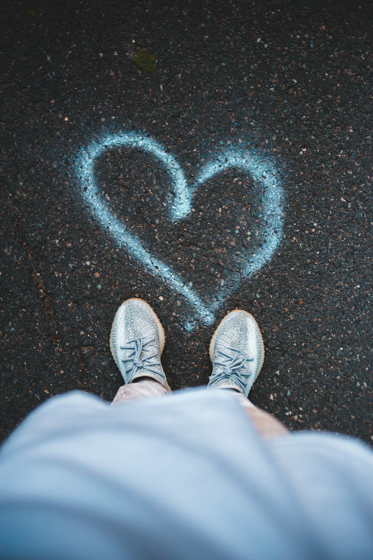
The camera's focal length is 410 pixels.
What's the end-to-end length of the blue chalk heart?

Approx. 451 mm.

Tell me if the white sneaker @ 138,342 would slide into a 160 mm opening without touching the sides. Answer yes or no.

Yes.

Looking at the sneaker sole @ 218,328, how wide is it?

Approx. 113 mm.

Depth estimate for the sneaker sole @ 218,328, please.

Approx. 855 mm.

